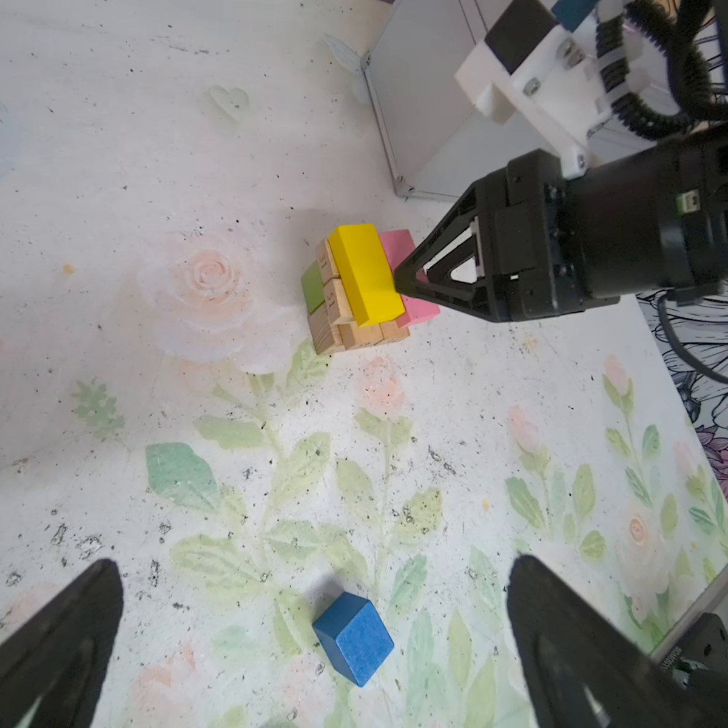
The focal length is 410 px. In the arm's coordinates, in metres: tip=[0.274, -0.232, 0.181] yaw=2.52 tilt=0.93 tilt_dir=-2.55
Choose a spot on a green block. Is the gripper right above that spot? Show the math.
Green block: at (312, 286)
Where the gripper would land: (191, 551)
Error right in the picture ≈ 0.068 m
Error up in the picture ≈ 0.168 m
Picture right, in the arm's axes = (cos(yaw), sin(yaw)) = (cos(2.52), sin(2.52)) = (-0.813, 0.582)
Picture up, in the arm's axes = (-sin(yaw), cos(yaw)) = (-0.582, -0.813)
Move = error right × picture right + error up × picture up = 0.068 × (-0.813, 0.582) + 0.168 × (-0.582, -0.813) = (-0.153, -0.097) m
Target = tip + move = (0.274, -0.232) + (-0.153, -0.097) = (0.121, -0.329) m
Length of the move = √((-0.153)² + (-0.097)²) = 0.181 m
Lined up (within 0.02 m)? 0.181 ≥ 0.02, so no
